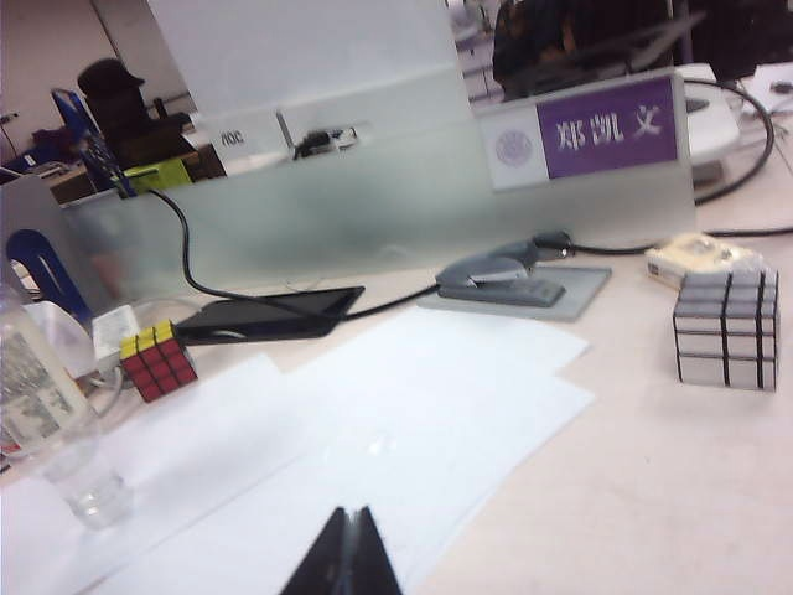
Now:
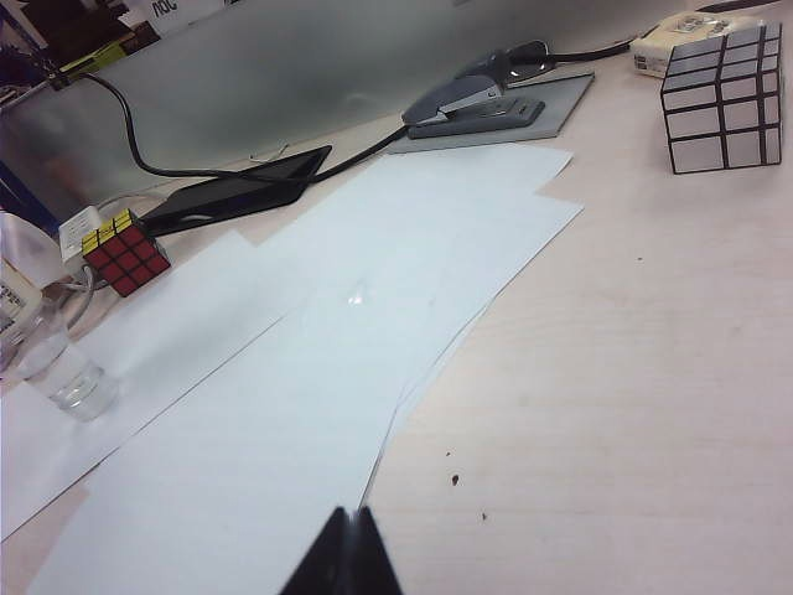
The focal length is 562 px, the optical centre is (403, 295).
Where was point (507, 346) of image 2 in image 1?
[521, 526]
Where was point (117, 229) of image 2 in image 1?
[157, 339]
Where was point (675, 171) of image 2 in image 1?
[682, 380]
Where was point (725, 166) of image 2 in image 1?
[726, 384]
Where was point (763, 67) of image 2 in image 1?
[762, 311]
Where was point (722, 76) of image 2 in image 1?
[727, 312]
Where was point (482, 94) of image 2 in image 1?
[511, 274]
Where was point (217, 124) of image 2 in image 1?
[262, 250]
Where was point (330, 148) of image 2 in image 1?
[363, 289]
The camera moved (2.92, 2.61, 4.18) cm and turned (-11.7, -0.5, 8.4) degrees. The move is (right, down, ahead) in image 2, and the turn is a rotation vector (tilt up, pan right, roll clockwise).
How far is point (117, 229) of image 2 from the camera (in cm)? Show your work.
In image 1: (157, 339)
Lens distortion: small
With the camera's turn undone = (157, 339) rotated by (11.7, 0.5, -8.4) degrees = (164, 259)
Parallax in x = 164 - 117 = 47 px
Pixels from centre = 164 - 403 = -239 px
Depth = (focal length * move right - pixels from centre * move ahead) / parallax = (562 * 2.92 - (-239) * 4.18) / 47 = (1641.04 - (-999.02)) / 47 = 2640.06 / 47 = 56.2 cm
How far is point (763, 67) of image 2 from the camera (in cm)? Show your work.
In image 1: (762, 311)
Lens distortion: small
With the camera's turn undone = (762, 311) rotated by (11.7, 0.5, -8.4) degrees = (768, 140)
Parallax in y = 140 - 67 = 73 px
Pixels from centre = 140 - 295 = -155 px
Depth = (focal length * move down - pixels from centre * move ahead) / parallax = (562 * 2.61 - (-155) * 4.18) / 73 = (1466.82 - (-647.9)) / 73 = 2114.72 / 73 = 29.0 cm
